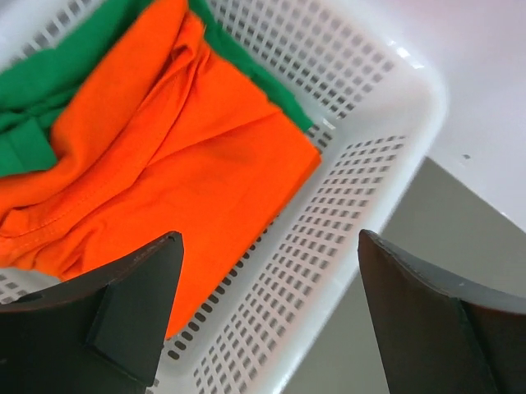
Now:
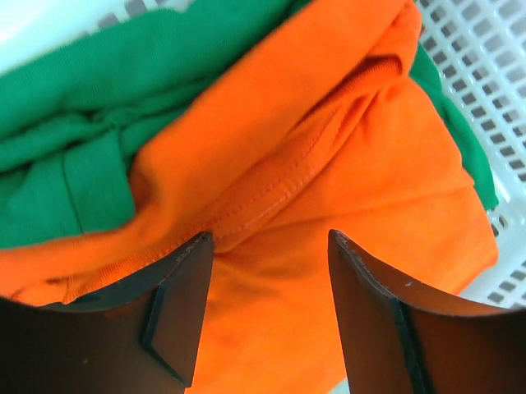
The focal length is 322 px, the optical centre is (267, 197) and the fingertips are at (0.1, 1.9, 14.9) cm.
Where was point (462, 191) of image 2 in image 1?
[274, 116]
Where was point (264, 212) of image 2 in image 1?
[144, 153]
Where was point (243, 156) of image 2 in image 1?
[116, 121]
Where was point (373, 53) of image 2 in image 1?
[174, 48]
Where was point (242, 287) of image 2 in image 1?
[143, 204]
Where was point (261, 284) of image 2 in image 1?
[156, 199]
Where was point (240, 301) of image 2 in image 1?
[143, 213]
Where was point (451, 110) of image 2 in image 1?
[258, 70]
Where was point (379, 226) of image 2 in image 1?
[224, 147]
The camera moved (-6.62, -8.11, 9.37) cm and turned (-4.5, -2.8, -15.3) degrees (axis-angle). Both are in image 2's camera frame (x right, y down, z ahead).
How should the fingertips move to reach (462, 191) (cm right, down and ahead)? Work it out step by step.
Same point in image 1: (274, 116)
Lens distortion: small
With the camera's turn undone = (274, 116) rotated by (4.5, 2.8, 15.3) degrees = (315, 95)
Disparity in x = 315 - 462 = -147 px
Pixels from centre = 315 - 267 = 48 px
Depth = (focal length * move right - pixels from centre * move ahead) / disparity = (322 * (-6.62) - 48 * 9.37) / (-147) = (-2131.64 - 449.76) / (-147) = -2581.4 / (-147) = 17.6 cm
Right of the camera = (x - centre x) * depth / focal length = (462 - 267) * 17.6 / 322 = 10.7 cm
Down from the camera = (y - centre y) * depth / focal length = (191 - 197) * 17.6 / 322 = -0.3 cm
Offset = (right, down, depth) - fingertips = (10.7, -0.3, 17.6) - (0.1, 1.9, 14.9) = (10.6, -2.2, 2.7) cm
If I closed now, would that point be between the fingertips? no
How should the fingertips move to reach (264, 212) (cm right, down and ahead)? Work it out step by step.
Same point in image 1: (144, 153)
Lens distortion: small
With the camera's turn undone = (144, 153) rotated by (4.5, 2.8, 15.3) degrees = (179, 99)
Disparity in y = 99 - 212 = -113 px
Pixels from centre = 99 - 197 = -98 px
Depth = (focal length * move down - pixels from centre * move ahead) / disparity = (322 * (-8.11) - (-98) * 9.37) / (-113) = (-2611.42 - (-918.26)) / (-113) = -1693.16 / (-113) = 15.0 cm
Right of the camera = (x - centre x) * depth / focal length = (264 - 267) * 15.0 / 322 = -0.1 cm
Down from the camera = (y - centre y) * depth / focal length = (212 - 197) * 15.0 / 322 = 0.7 cm
Offset = (right, down, depth) - fingertips = (-0.1, 0.7, 15.0) - (0.1, 1.9, 14.9) = (-0.2, -1.2, 0.1) cm
If I closed now, would that point be between the fingertips? maybe
